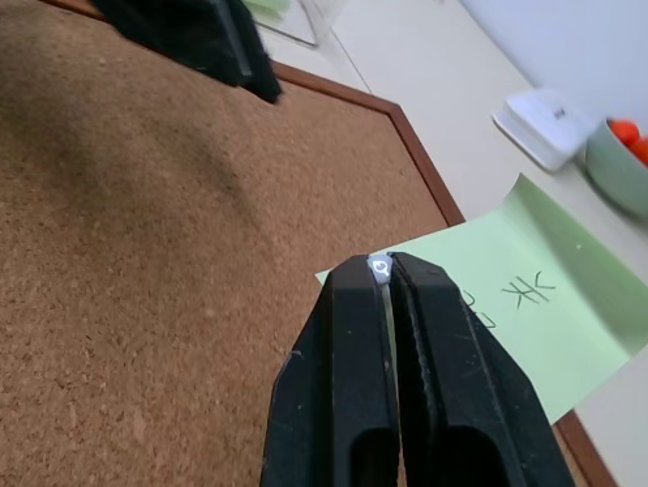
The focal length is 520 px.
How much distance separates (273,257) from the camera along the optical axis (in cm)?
21.6

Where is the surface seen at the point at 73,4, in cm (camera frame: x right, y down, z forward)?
(-13.0, -12.4, 25.8)

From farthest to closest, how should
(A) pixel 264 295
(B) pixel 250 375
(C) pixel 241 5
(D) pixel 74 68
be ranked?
(D) pixel 74 68 → (A) pixel 264 295 → (B) pixel 250 375 → (C) pixel 241 5

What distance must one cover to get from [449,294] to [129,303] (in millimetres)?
122

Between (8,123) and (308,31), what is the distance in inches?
11.37

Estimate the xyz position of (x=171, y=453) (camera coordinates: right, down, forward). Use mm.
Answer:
(-43, 59, 144)

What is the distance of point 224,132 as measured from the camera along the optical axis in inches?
10.13

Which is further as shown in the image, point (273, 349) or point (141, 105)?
point (141, 105)

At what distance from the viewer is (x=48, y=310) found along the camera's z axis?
6.01 inches

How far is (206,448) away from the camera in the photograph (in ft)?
0.493

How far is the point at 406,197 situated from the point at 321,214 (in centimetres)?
7.7

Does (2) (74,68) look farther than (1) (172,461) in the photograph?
Yes

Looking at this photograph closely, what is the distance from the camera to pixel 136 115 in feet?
0.757

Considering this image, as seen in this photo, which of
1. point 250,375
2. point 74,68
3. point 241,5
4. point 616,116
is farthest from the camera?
point 616,116

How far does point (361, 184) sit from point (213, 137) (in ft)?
0.298

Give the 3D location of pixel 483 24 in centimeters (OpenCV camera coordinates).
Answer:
(24.8, -34.2, 77.5)

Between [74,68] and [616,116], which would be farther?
[616,116]

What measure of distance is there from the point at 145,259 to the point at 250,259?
0.143ft

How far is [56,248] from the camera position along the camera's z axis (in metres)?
0.167

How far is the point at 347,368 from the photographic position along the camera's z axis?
0.064 meters

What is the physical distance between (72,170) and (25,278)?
0.053 meters

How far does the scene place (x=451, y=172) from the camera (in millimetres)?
391

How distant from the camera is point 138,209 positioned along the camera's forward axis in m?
0.195
